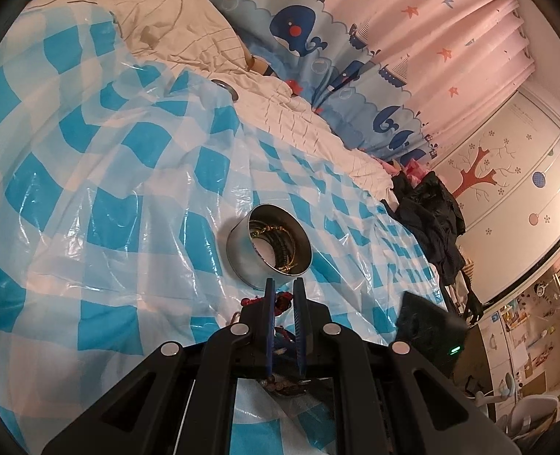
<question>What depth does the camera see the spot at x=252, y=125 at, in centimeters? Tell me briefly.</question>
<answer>The camera is separated from the spot at x=252, y=125 by 52.9 cm.</answer>
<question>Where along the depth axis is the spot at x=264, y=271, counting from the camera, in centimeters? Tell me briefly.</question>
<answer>Looking through the camera, the spot at x=264, y=271 is about 23.8 cm away.</answer>
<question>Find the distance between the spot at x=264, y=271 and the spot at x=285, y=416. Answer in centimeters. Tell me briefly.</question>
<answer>Between the spot at x=264, y=271 and the spot at x=285, y=416, the distance is 15.0 cm.</answer>
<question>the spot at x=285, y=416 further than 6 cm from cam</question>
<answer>yes</answer>
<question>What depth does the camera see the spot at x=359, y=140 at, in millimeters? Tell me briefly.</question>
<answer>Measured from the camera, the spot at x=359, y=140 is 1061 mm away.</answer>
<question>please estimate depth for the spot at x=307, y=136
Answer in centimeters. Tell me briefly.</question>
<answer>The camera sees the spot at x=307, y=136 at a depth of 76.0 cm.</answer>
